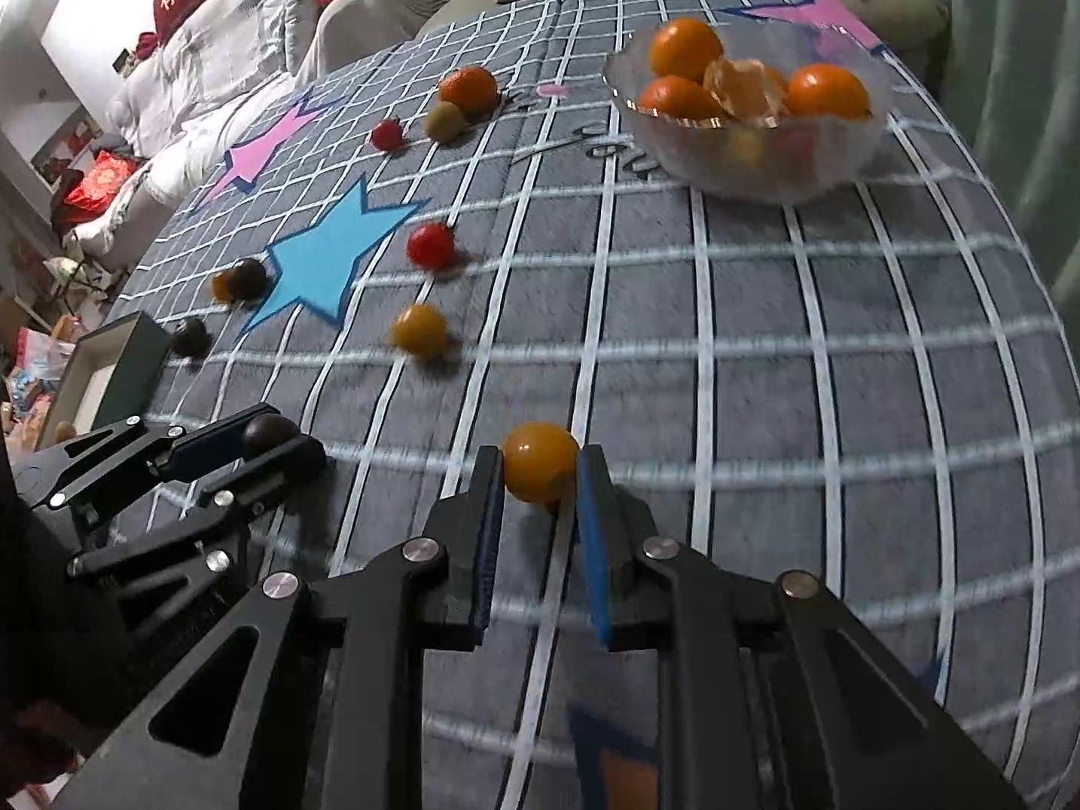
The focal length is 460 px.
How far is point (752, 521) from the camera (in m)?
0.112
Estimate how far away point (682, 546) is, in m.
0.075
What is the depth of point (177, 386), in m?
0.235
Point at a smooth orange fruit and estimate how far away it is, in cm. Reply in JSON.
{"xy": [541, 460], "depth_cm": 11.8}
